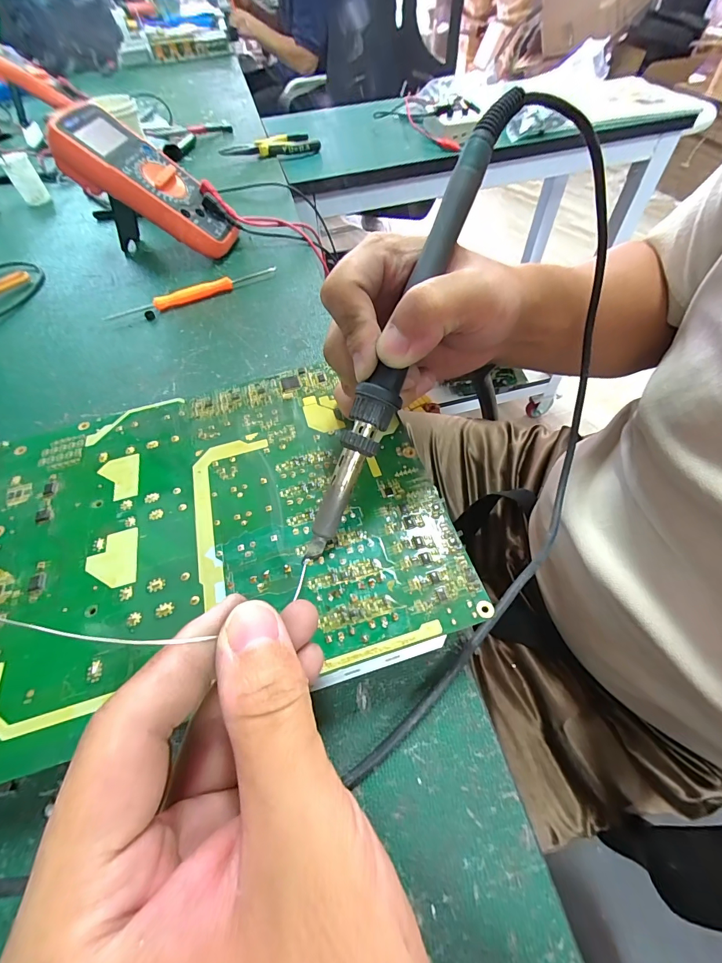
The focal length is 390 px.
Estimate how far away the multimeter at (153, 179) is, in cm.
41.2
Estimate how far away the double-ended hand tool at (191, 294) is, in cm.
39.4
